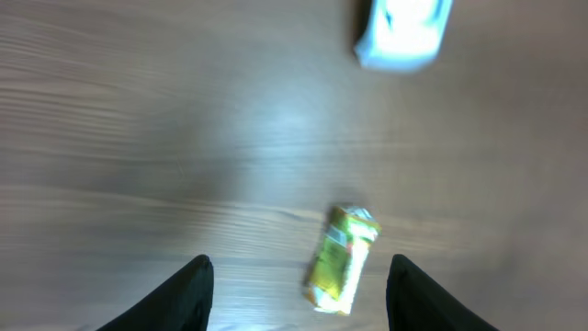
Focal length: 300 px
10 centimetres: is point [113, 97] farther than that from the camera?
Yes

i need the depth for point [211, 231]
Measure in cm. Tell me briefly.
Relative to the camera, point [211, 231] sits at a depth of 37.7 centimetres.

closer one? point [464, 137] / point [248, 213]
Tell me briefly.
Weighing point [464, 137] against point [248, 213] for camera distance, the nearer is point [248, 213].

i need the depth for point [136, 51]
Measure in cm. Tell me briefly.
The camera sees point [136, 51] at a depth of 34.1 centimetres.

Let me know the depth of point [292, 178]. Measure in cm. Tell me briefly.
From the viewpoint of this photo, point [292, 178] is 39.5 centimetres away.

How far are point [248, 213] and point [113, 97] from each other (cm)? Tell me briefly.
The distance separating point [248, 213] and point [113, 97] is roughly 21.0 centimetres.

